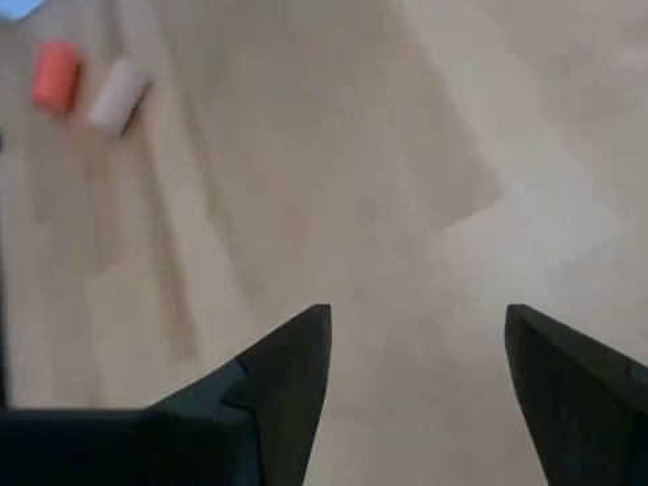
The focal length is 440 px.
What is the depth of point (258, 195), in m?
0.325
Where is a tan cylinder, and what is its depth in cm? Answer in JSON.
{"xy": [122, 92], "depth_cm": 36.7}
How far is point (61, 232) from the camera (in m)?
0.381
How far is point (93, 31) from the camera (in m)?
0.434
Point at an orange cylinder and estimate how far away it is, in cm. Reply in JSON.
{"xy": [56, 81], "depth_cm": 39.8}
